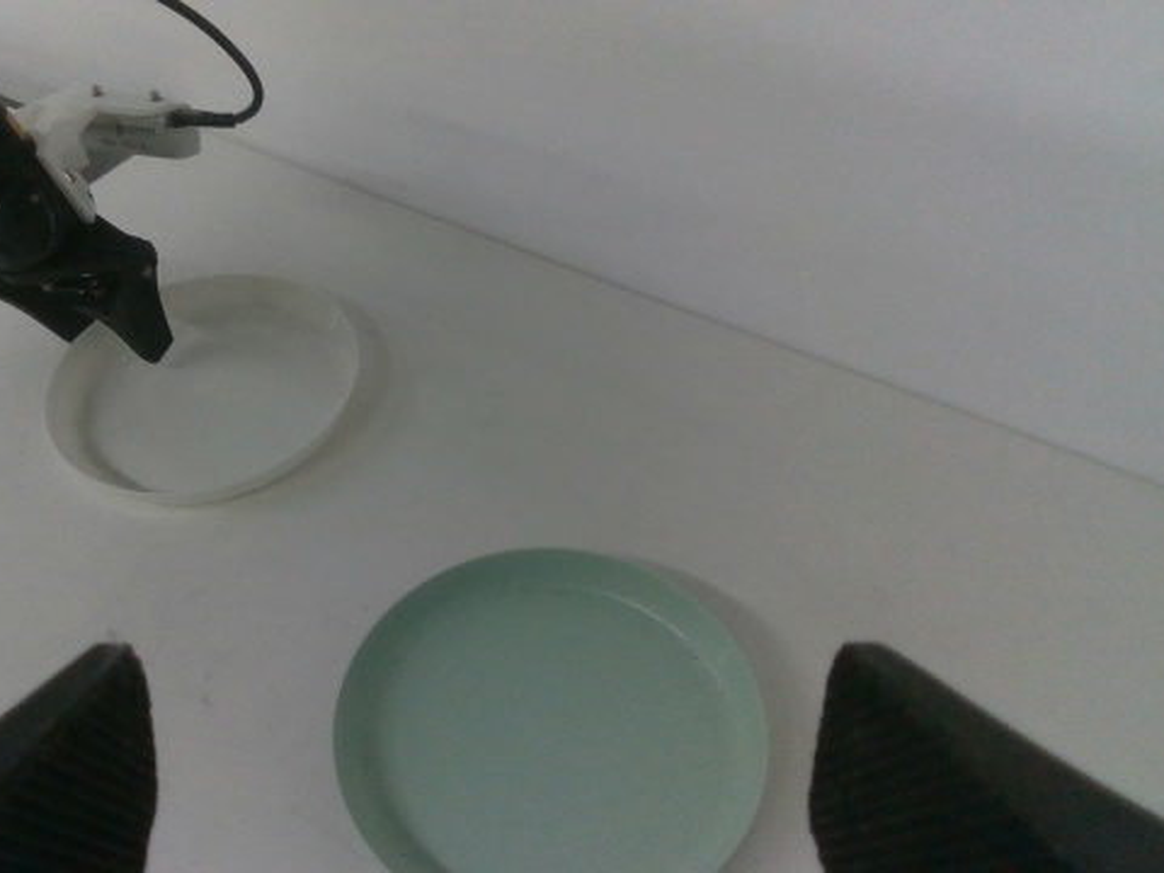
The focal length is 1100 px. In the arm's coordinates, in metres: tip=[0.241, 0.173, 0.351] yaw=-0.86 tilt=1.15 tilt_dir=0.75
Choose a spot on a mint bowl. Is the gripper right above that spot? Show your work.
Mint bowl: at (554, 714)
Going straight down, the gripper lands: below the image
Gap right in the image ≈ 0.019 m
Gap up in the image ≈ 0.203 m
Image right, in the arm's axes = (cos(yaw), sin(yaw)) = (cos(-0.86), sin(-0.86)) = (0.652, -0.758)
Image up, in the arm's axes = (-sin(yaw), cos(yaw)) = (0.758, 0.652)
Move = gap right × image right + gap up × image up = 0.019 × (0.652, -0.758) + 0.203 × (0.758, 0.652) = (0.166, 0.118) m
Goal = tip + move = (0.241, 0.173) + (0.166, 0.118) = (0.407, 0.291) m
Distance to move = √(0.166² + 0.118²) = 0.204 m
Lined up (within 0.02 m)? 0.204 ≥ 0.02, so no
